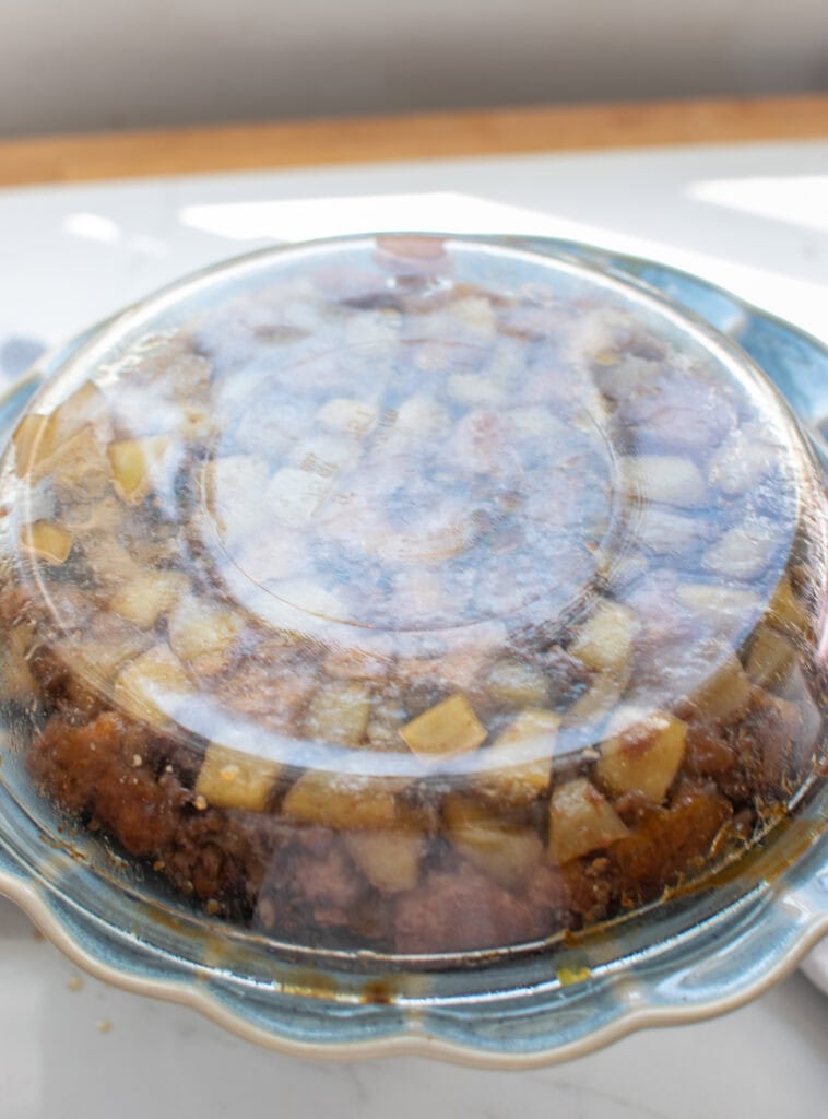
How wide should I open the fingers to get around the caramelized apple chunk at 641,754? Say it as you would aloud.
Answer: Twenty-two millimetres
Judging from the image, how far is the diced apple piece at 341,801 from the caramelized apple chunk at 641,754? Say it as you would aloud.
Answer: Eighty-two millimetres
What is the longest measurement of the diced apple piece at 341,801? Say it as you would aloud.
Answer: Thirty millimetres
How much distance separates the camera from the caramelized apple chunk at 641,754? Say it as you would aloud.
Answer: Four hundred seventy-seven millimetres
